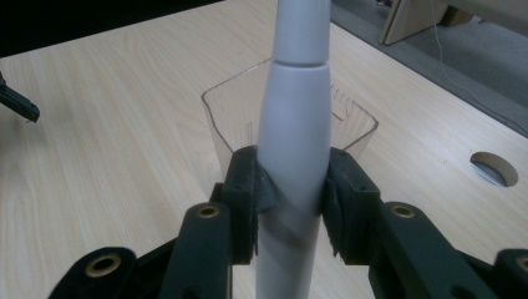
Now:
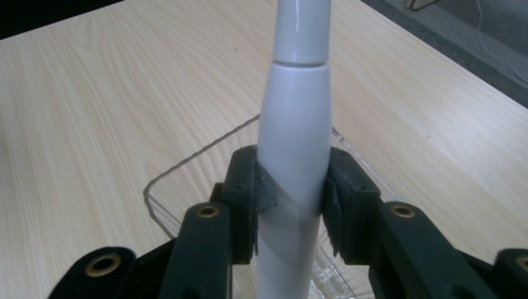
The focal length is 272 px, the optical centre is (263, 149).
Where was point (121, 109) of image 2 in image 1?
[155, 90]
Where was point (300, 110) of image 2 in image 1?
moved
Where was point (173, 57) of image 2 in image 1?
[193, 58]
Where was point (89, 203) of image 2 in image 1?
[134, 147]
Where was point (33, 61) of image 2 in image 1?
[84, 59]
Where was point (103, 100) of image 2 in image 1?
[141, 84]
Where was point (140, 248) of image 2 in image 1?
[174, 174]
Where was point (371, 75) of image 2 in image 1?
[340, 71]
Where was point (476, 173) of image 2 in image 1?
[413, 130]
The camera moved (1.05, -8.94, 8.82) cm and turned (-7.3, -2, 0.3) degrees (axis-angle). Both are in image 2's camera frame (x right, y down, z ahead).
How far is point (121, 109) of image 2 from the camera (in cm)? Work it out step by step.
Same point in image 1: (155, 90)
Lens distortion: small
Corrected for the turn = (155, 90) rotated by (7.3, 2, -0.3) degrees = (162, 54)
Disparity in y = 54 − 109 = -55 px
Pixels from centre = 54 − 149 = -95 px
Depth = (focal length × move down − pixels from centre × move ahead) ÷ disparity = (272 × (-8.94) − (-95) × 8.82) ÷ (-55) = (-2431.68 − (-837.9)) ÷ (-55) = -1593.78 ÷ (-55) = 29.0 cm
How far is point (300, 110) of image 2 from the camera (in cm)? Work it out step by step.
Same point in image 1: it moved, so can't triangulate
Depth by eye ≈ 7.8 cm
